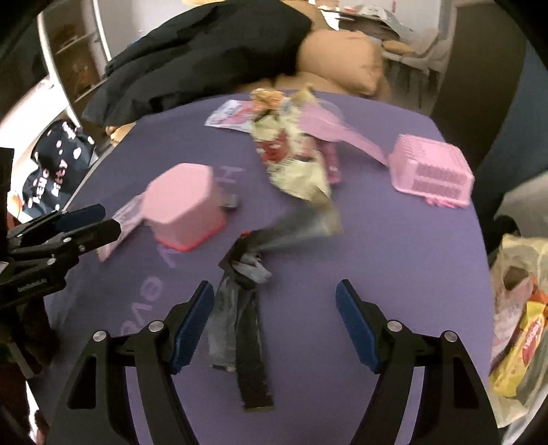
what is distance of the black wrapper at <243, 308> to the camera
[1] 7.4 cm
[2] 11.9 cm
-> 2
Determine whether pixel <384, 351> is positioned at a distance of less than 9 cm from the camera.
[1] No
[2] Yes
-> 2
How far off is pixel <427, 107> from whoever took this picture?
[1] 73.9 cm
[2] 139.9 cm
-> 2
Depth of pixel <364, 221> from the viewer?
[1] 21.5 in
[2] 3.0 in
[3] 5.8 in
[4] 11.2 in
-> 3
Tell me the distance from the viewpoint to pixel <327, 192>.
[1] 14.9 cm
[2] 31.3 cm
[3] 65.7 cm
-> 1
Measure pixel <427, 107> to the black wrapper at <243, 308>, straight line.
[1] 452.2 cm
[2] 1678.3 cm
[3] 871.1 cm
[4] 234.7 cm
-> 4
